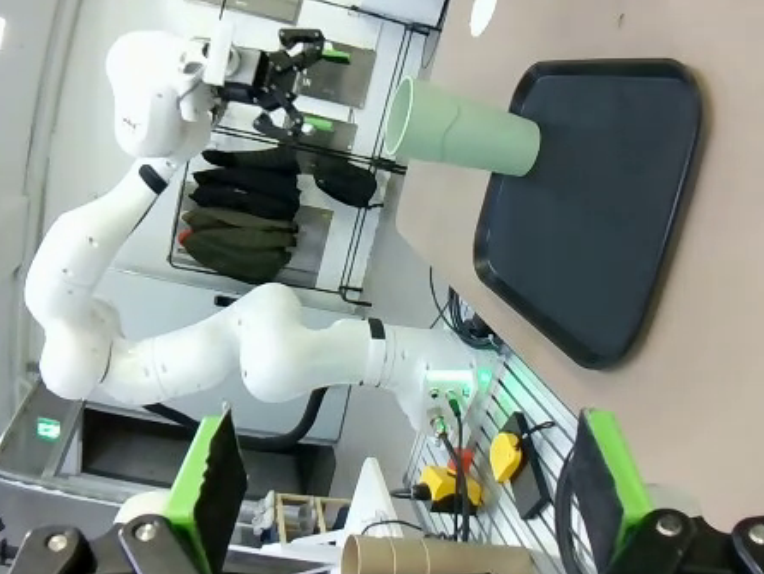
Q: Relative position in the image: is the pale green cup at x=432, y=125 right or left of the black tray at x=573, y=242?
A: left
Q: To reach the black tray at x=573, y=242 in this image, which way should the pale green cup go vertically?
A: down
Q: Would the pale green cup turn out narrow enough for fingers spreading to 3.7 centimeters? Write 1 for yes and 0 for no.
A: 0
